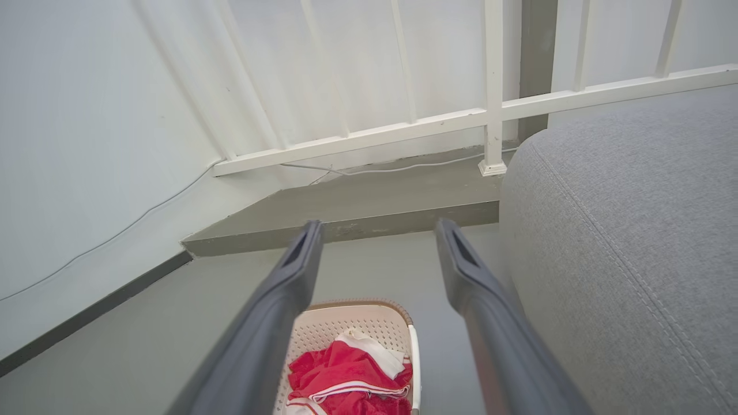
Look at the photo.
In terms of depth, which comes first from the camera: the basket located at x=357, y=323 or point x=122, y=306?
basket located at x=357, y=323

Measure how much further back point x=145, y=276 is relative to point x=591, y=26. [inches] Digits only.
11.3

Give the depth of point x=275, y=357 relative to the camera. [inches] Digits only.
2.7

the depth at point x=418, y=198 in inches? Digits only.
31.5

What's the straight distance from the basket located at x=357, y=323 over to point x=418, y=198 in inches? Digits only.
16.1

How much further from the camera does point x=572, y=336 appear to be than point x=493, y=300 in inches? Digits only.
7.7

